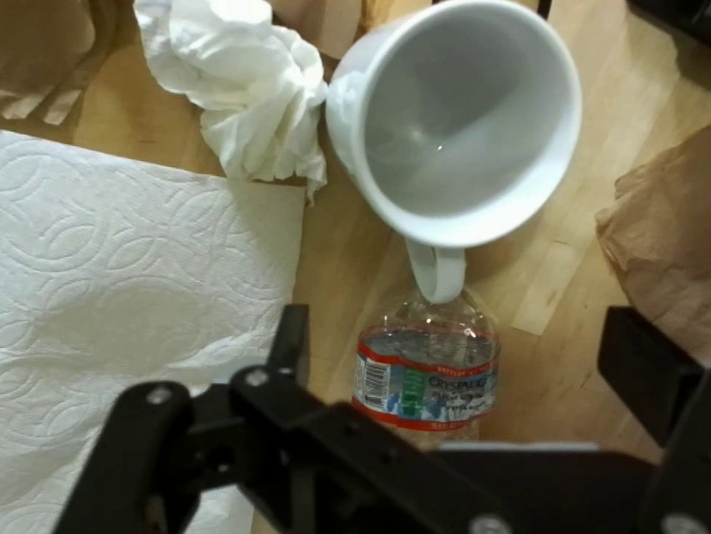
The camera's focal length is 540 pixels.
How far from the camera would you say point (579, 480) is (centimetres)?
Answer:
8.9 centimetres
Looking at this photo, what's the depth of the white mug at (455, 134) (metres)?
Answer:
0.265 metres
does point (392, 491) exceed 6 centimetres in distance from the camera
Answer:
yes
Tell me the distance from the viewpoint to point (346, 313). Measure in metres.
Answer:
0.308 metres
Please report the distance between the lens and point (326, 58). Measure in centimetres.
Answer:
24.6 centimetres
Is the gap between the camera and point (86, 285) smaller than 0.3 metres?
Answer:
yes
